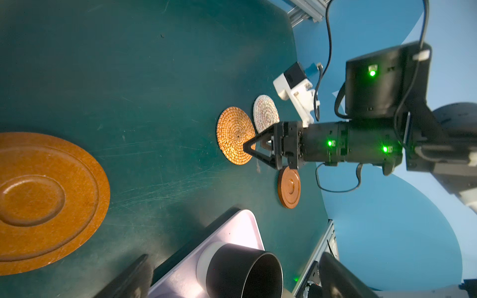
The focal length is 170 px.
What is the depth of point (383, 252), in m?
0.601
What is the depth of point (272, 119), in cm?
41.6
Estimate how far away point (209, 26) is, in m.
0.299
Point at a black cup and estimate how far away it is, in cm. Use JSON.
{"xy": [244, 270], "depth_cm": 19.3}
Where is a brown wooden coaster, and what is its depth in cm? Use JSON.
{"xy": [289, 177], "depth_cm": 44.9}
